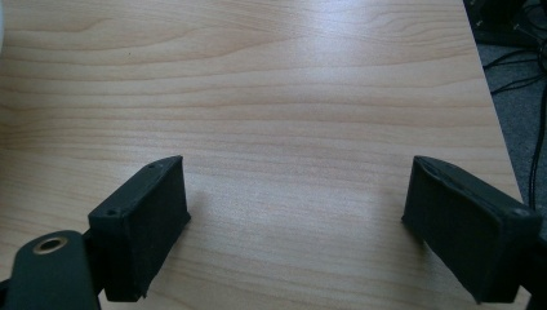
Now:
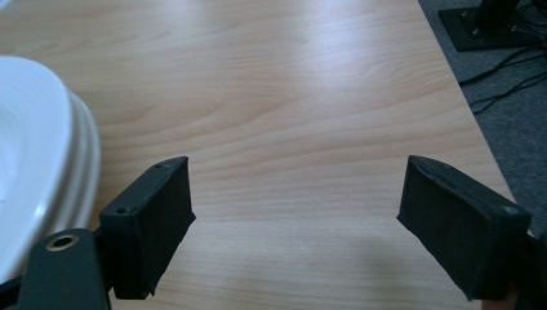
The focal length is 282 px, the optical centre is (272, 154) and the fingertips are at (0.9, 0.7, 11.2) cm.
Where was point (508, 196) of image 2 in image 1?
[516, 192]
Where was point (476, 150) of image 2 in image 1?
[487, 131]
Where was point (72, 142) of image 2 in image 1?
out of view
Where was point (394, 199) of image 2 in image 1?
[383, 174]
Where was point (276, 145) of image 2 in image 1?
[252, 88]
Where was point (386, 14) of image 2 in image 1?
out of view
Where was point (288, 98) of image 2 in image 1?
[275, 36]
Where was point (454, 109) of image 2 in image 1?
[469, 80]
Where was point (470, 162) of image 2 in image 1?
[478, 143]
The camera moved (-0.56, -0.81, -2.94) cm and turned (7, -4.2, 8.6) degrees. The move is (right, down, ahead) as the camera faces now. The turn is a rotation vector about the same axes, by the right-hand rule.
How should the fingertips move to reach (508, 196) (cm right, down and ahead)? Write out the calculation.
Same point in image 1: (516, 192)
Lens distortion: small
Without the rotation = (516, 192) rotated by (-7, 4.2, -8.6) degrees = (565, 189)
Disparity in x = 565 - 508 = 57 px
Pixels from centre = 565 - 272 = 293 px
Depth = (focal length * move right - pixels from centre * move ahead) / disparity = (282 * (-0.56) - 293 * (-2.94)) / 57 = (-157.92 - (-861.42)) / 57 = 703.5 / 57 = 12.3 cm
Right of the camera = (x - centre x) * depth / focal length = (508 - 272) * 12.3 / 282 = 10.3 cm
Down from the camera = (y - centre y) * depth / focal length = (196 - 154) * 12.3 / 282 = 1.8 cm
Offset = (right, down, depth) - fingertips = (10.3, 1.8, 12.3) - (0.9, 0.7, 11.2) = (9.4, 1.1, 1.1) cm
Between the fingers? no
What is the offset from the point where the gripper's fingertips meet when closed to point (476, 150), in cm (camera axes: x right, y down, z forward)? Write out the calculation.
Same point in image 1: (487, 131)
Lens distortion: small
Without the rotation = (487, 131) rotated by (-7, 4.2, -8.6) degrees = (516, 130)
Disparity in x = 516 - 476 = 40 px
Pixels from centre = 516 - 272 = 244 px
Depth = (focal length * move right - pixels from centre * move ahead) / disparity = (282 * (-0.56) - 244 * (-2.94)) / 40 = (-157.92 - (-717.36)) / 40 = 559.44 / 40 = 14.0 cm
Right of the camera = (x - centre x) * depth / focal length = (476 - 272) * 14.0 / 282 = 10.1 cm
Down from the camera = (y - centre y) * depth / focal length = (150 - 154) * 14.0 / 282 = -0.2 cm
Offset = (right, down, depth) - fingertips = (10.1, -0.2, 14.0) - (0.9, 0.7, 11.2) = (9.2, -0.9, 2.8) cm
Between the fingers? no
